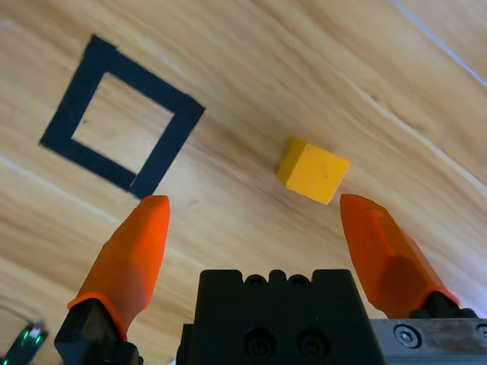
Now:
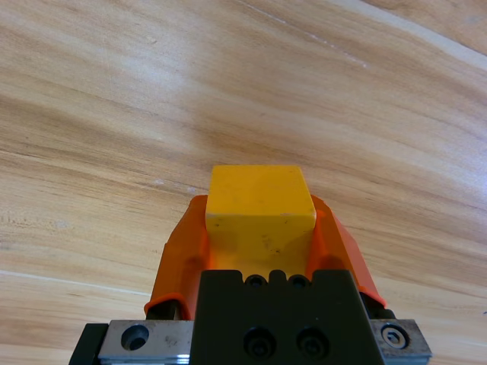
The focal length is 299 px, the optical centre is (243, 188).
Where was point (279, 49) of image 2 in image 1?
[357, 132]
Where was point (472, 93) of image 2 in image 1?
[448, 180]
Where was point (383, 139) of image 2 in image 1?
[400, 195]
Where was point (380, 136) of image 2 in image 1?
[398, 193]
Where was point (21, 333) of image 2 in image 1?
hidden
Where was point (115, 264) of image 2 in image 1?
[211, 242]
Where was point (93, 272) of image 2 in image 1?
[192, 246]
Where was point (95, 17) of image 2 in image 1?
[277, 93]
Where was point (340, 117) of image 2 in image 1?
[379, 176]
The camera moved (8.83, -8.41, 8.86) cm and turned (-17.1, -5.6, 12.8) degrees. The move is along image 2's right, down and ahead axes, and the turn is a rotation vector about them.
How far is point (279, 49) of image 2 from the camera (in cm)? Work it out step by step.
Same point in image 1: (357, 132)
Lens distortion: small
With the camera's turn undone = (357, 132) rotated by (17.1, 5.6, -12.8) degrees = (380, -7)
Disparity in x = 380 − 279 = 101 px
Pixels from centre = 380 − 243 = 137 px
Depth = (focal length × move right − pixels from centre × move ahead) ÷ disparity = (299 × 8.83 − 137 × 8.86) ÷ 101 = (2640.17 − 1213.82) ÷ 101 = 1426.35 ÷ 101 = 14.1 cm
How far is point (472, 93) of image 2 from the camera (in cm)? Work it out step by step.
Same point in image 1: (448, 180)
Lens distortion: small
With the camera's turn undone = (448, 180) rotated by (17.1, 5.6, -12.8) degrees = (495, 25)
Disparity in y = 25 − 93 = -68 px
Pixels from centre = 25 − 188 = -163 px
Depth = (focal length × move down − pixels from centre × move ahead) ÷ disparity = (299 × (-8.41) − (-163) × 8.86) ÷ (-68) = (-2514.59 − (-1444.18)) ÷ (-68) = -1070.41 ÷ (-68) = 15.7 cm
